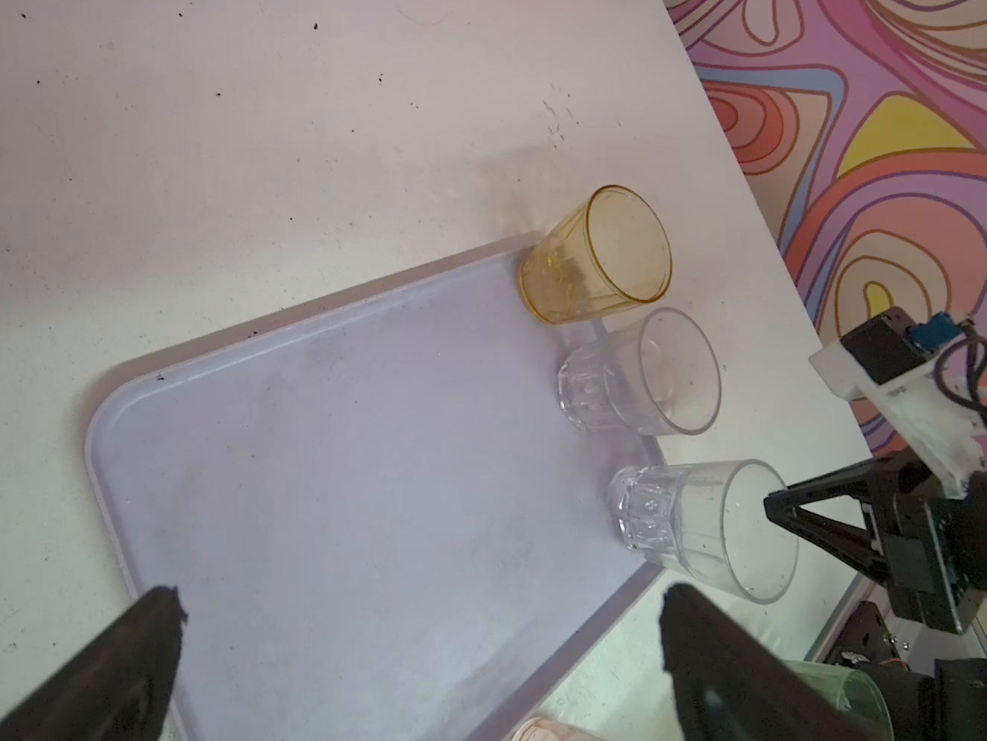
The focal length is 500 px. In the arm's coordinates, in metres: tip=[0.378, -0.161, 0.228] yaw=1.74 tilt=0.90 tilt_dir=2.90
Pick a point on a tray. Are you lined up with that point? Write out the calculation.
Tray: pixel (350, 476)
Where the gripper would land if it went straight down: (241, 556)
Gap right in the picture ≈ 0.060 m
Gap up in the picture ≈ 0.042 m
Picture right, in the arm's axes = (cos(yaw), sin(yaw)) = (cos(1.74), sin(1.74)) = (-0.168, 0.986)
Picture up, in the arm's axes = (-sin(yaw), cos(yaw)) = (-0.986, -0.168)
Move = gap right · picture right + gap up · picture up = 0.060 · (-0.168, 0.986) + 0.042 · (-0.986, -0.168) = (-0.051, 0.052) m
New position = tip + move = (0.378, -0.161) + (-0.051, 0.052) = (0.327, -0.109) m
Distance to move = √((-0.051)² + 0.052²) = 0.073 m
Lined up (within 0.02 m)? 0.073 ≥ 0.02, so no
